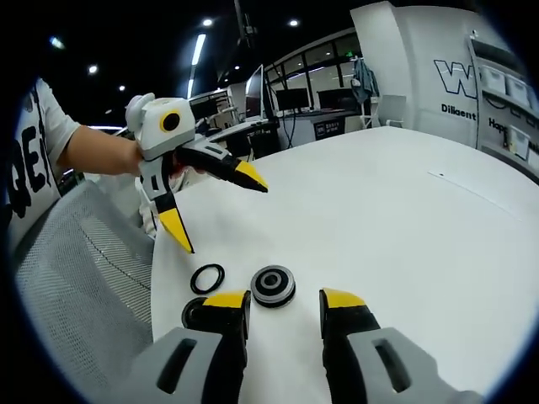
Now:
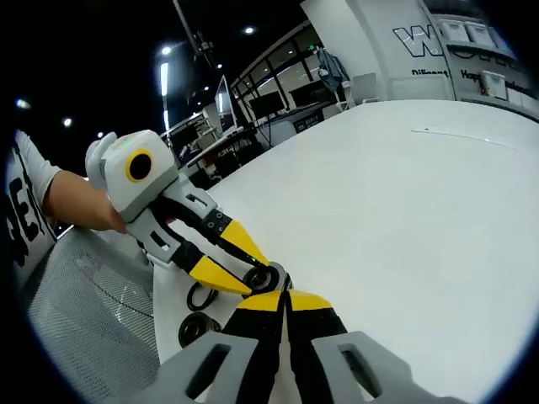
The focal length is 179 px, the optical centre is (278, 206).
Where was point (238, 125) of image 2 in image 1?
[264, 117]
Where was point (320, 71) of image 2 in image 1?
[353, 81]
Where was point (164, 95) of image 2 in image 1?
[194, 64]
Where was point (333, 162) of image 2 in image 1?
[348, 181]
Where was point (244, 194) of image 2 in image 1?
hidden
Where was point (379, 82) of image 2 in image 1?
[407, 106]
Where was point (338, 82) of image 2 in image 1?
[367, 96]
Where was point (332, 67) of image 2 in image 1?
[365, 80]
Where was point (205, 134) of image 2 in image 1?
[224, 111]
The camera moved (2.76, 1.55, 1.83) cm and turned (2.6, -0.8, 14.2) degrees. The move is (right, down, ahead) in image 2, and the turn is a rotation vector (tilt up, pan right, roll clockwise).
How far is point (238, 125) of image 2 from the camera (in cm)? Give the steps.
Match in image 1: (264, 117)
Lens distortion: too large to triangulate
Estimated depth ≈ 65.0 cm
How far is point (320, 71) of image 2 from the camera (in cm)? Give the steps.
Match in image 1: (353, 81)
Lens distortion: too large to triangulate
Estimated depth ≈ 175.5 cm
